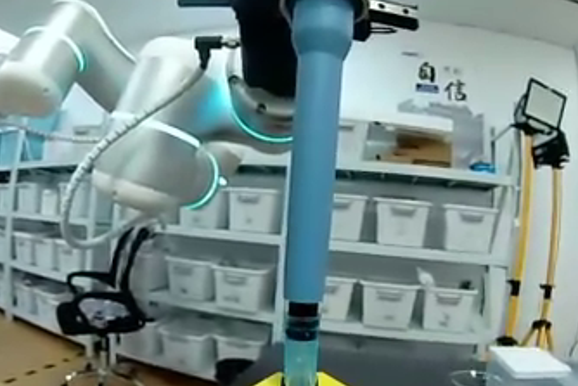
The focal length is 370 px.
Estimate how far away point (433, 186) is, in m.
2.175
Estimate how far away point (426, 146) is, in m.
1.994
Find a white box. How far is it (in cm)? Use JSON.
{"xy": [404, 218], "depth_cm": 178.0}
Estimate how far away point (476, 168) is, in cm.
176.1
